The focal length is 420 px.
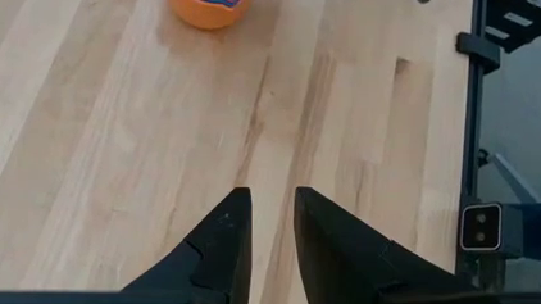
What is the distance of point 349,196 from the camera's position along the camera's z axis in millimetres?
405

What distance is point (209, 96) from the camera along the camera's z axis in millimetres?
388

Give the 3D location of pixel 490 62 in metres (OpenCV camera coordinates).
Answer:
(0.258, -0.107, 0.506)

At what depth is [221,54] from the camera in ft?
1.324

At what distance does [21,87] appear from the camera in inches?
13.34

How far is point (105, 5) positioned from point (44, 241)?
222 millimetres

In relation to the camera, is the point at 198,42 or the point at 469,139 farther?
the point at 469,139

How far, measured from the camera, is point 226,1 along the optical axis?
1.175ft

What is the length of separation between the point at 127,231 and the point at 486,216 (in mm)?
325

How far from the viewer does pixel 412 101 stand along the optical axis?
45.7cm

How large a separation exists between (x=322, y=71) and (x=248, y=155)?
12.4 cm

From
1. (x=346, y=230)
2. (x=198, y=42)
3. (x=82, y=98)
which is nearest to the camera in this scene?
(x=346, y=230)

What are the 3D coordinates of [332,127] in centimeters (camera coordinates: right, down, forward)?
(6.1, -2.5, 41.9)

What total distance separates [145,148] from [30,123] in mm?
98

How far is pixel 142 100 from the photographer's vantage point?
36.9 centimetres

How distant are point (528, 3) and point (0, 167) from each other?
2.453 ft

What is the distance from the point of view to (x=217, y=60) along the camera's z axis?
401mm

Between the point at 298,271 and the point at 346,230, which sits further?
the point at 298,271

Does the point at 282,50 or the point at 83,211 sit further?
the point at 282,50

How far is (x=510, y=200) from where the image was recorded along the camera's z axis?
146.6 cm

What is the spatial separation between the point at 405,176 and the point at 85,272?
310mm

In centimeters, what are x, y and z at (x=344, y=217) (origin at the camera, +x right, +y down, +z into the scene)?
(1.5, 1.3, 8.7)

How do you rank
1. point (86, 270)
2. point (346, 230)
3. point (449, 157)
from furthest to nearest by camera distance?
1. point (449, 157)
2. point (86, 270)
3. point (346, 230)
